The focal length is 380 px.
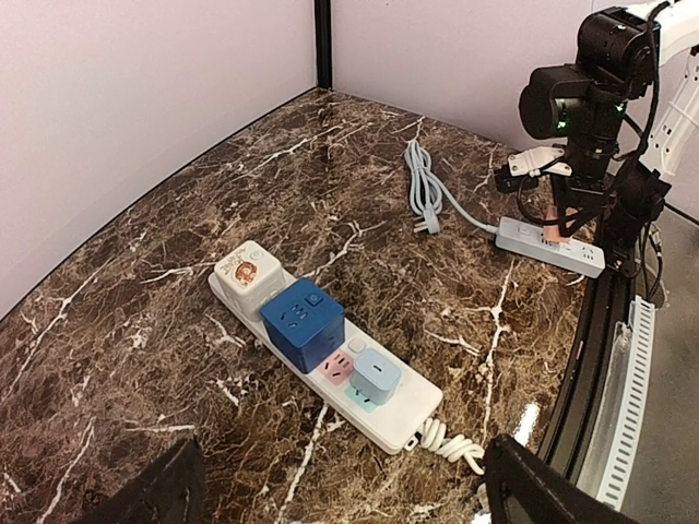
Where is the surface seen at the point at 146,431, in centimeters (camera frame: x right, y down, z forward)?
(-21.1, 18.3, 34.3)

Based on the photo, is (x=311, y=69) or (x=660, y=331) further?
(x=311, y=69)

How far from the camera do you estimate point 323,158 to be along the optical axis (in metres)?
0.662

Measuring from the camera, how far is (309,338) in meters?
0.324

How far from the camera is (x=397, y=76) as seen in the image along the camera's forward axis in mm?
832

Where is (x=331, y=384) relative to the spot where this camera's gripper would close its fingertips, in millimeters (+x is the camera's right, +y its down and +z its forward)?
(-11, 65, 263)

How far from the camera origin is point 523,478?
68 mm

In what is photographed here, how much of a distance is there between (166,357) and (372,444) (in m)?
0.257

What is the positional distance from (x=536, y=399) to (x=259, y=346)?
32.3 cm

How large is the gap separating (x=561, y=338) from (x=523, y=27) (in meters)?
0.594

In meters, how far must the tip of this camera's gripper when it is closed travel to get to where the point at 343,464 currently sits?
0.276

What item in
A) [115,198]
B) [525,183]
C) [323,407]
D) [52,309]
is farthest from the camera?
[115,198]

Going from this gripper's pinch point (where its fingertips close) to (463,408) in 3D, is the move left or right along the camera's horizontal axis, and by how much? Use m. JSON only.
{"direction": "right", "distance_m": 0.128}

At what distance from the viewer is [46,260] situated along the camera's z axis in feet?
1.626

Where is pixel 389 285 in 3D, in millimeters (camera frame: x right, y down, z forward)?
(62, 28, 473)

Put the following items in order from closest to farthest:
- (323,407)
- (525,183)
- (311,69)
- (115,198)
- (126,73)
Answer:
(323,407) → (525,183) → (126,73) → (115,198) → (311,69)

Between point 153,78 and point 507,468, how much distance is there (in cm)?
69.9

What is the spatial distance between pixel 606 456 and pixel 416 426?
233 millimetres

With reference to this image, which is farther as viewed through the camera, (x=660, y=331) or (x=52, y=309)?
(x=52, y=309)

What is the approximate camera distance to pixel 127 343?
0.414m

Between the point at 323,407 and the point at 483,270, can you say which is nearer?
the point at 323,407

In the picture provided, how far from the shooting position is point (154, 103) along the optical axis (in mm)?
568

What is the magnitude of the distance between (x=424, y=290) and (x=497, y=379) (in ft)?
0.475

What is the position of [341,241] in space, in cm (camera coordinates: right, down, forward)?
(0.1, -3.0, 52.4)

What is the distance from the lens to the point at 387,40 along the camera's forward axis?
2.552 ft

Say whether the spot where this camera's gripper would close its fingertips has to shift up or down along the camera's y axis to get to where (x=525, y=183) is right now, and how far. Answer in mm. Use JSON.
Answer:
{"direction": "up", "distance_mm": 148}

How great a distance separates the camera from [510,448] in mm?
79
